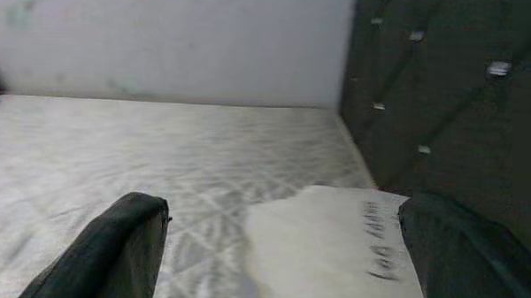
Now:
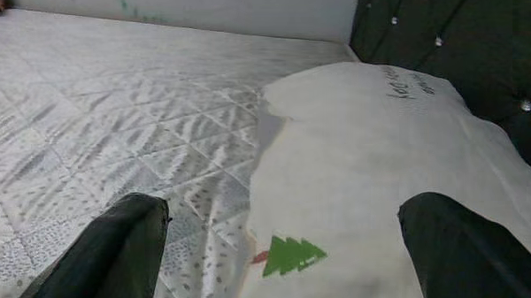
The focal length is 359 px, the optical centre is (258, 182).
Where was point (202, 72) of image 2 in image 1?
[188, 166]
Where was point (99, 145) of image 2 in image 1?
hidden
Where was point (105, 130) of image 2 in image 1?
hidden
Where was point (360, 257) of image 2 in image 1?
out of view
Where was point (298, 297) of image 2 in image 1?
out of view
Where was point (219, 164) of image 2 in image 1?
out of view
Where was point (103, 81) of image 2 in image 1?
[85, 192]
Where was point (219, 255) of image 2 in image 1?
out of view
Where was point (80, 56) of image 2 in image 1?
[65, 155]
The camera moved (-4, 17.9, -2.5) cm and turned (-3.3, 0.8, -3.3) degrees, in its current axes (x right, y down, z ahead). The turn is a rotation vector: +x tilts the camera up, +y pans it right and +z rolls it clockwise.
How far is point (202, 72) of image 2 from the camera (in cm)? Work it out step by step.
Match in image 1: (188, 166)
Lens distortion: small
With the camera's turn undone = (188, 166) rotated by (3.3, -0.8, 3.3) degrees = (184, 141)
Parallax in y = 141 - 72 = 69 px
Pixels from centre = 141 - 182 = -41 px
Depth = (focal length * move down - pixels from centre * move ahead) / parallax = (359 * 17.9 - (-41) * (-2.5)) / 69 = (6426.1 - 102.5) / 69 = 6323.6 / 69 = 91.6 cm
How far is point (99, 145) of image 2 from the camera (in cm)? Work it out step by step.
Match in image 1: hidden, so can't triangulate
Depth: about 57.8 cm
